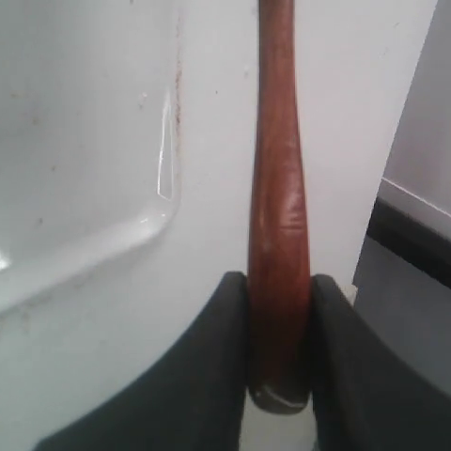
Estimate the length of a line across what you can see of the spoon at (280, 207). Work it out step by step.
Real size ≈ 1.3 cm
Edges: (251, 207), (305, 207)
Size in the image = 305 - 251 = 54 px
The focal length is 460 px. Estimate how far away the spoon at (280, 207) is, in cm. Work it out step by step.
Distance = focal length · real size / size in the image = 460 · 1.3 / 54 = 11.1 cm
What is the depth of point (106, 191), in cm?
28.1
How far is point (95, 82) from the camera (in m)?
0.245
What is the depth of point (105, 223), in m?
0.291
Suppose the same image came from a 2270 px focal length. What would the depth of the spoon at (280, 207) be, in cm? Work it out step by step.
Distance = focal length · real size / size in the image = 2270 · 1.3 / 54 = 54.6 cm
